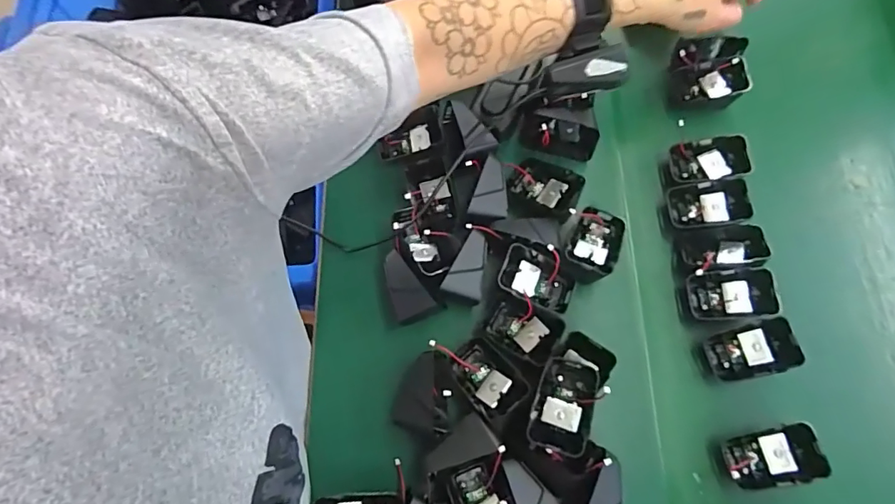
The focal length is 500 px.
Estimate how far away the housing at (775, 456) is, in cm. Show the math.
Opposite edges: (725, 470), (820, 448)
Real size ~ 7.9 cm
Size in the image = sqrt((820 - 725)**2 + (470 - 448)**2) = 98 px
Distance from the camera = focal length * real size / size in the image = 500 * 7.9 / 98 = 40.3 cm
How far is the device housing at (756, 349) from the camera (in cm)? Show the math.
Opposite edges: (701, 366), (796, 339)
Real size ~ 8.6 cm
Size in the image = sqrt((796 - 701)**2 + (366 - 339)**2) = 99 px
Distance from the camera = focal length * real size / size in the image = 500 * 8.6 / 99 = 43.4 cm
